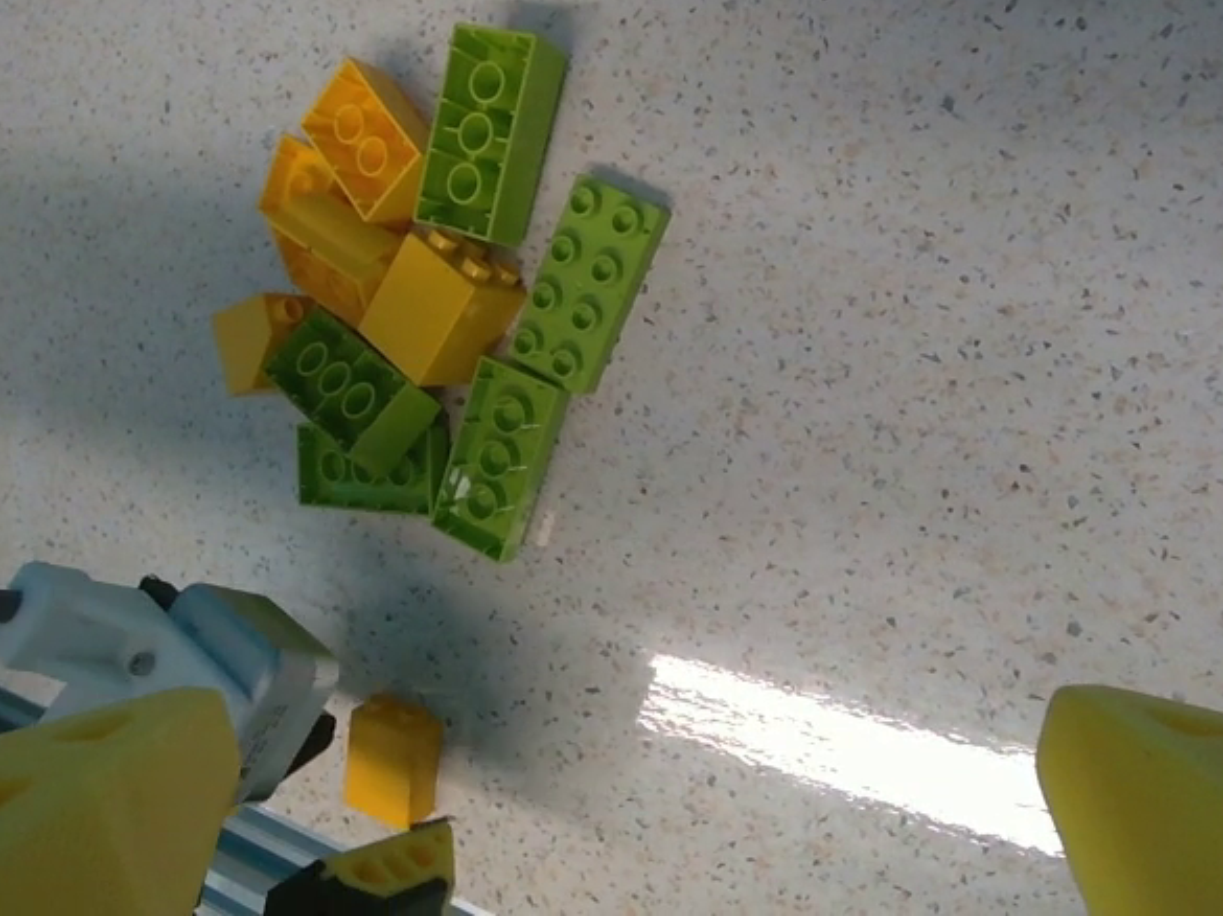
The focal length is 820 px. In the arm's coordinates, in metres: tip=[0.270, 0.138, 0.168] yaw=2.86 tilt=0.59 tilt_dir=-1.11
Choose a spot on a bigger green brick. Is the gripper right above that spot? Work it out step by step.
Bigger green brick: pixel (504, 74)
Spot straight below the gripper: (858, 522)
Offset right in the image ≈ -0.101 m
Offset up in the image ≈ 0.138 m
Image right, in the arm's axes = (cos(yaw), sin(yaw)) = (cos(2.86), sin(2.86)) = (-0.961, 0.278)
Image up, in the arm's axes = (-sin(yaw), cos(yaw)) = (-0.278, -0.961)
Move = offset right · image right + offset up · image up = -0.101 · (-0.961, 0.278) + 0.138 · (-0.278, -0.961) = (0.059, -0.161) m
New position = tip + move = (0.270, 0.138) + (0.059, -0.161) = (0.329, -0.023) m
Distance to move = √(0.059² + (-0.161)²) = 0.171 m
Lined up (within 0.02 m)? 0.171 ≥ 0.02, so no
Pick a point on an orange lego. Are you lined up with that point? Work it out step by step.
Orange lego: pixel (444, 304)
Spot straight below the gripper: (858, 522)
Offset right in the image ≈ -0.120 m
Offset up in the image ≈ 0.066 m
Image right, in the arm's axes = (cos(yaw), sin(yaw)) = (cos(2.86), sin(2.86)) = (-0.961, 0.278)
Image up, in the arm's axes = (-sin(yaw), cos(yaw)) = (-0.278, -0.961)
Move = offset right · image right + offset up · image up = -0.120 · (-0.961, 0.278) + 0.066 · (-0.278, -0.961) = (0.097, -0.097) m
New position = tip + move = (0.270, 0.138) + (0.097, -0.097) = (0.367, 0.041) m
Distance to move = √(0.097² + (-0.097)²) = 0.137 m
Lined up (within 0.02 m)? 0.137 ≥ 0.02, so no
